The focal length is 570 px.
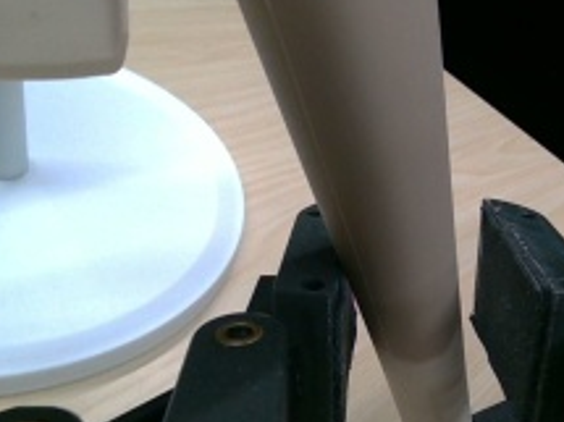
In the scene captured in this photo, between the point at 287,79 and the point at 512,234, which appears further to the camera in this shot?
the point at 512,234

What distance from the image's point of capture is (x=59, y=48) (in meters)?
0.177

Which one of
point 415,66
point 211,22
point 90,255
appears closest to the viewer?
point 415,66

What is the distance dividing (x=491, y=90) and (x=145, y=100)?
1056 mm

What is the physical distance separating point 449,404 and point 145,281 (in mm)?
167

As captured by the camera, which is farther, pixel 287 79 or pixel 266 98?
pixel 266 98

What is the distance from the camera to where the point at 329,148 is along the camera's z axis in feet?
0.237

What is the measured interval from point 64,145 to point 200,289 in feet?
0.332

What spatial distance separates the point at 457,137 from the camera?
1.433ft

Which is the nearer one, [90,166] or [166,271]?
[166,271]

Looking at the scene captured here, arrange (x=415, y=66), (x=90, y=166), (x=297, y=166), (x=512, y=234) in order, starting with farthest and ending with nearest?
(x=297, y=166) > (x=90, y=166) > (x=512, y=234) > (x=415, y=66)

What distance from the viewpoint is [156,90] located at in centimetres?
34.1

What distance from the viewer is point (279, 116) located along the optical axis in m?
0.380

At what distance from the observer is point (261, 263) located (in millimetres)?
281

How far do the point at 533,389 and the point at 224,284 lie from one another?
0.652 feet

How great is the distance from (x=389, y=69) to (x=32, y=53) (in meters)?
0.140

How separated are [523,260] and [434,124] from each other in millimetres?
27

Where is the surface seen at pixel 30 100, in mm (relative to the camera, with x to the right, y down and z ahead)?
(-120, -53, 304)

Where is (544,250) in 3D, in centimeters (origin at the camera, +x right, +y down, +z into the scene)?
(4.1, 0.6, 8.3)

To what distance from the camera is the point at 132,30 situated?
1.331 ft

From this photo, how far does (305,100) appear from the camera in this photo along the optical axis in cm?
6.9

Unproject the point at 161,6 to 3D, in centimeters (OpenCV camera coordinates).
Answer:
(-8.4, -14.8, 44.3)

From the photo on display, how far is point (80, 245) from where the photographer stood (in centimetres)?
24.8
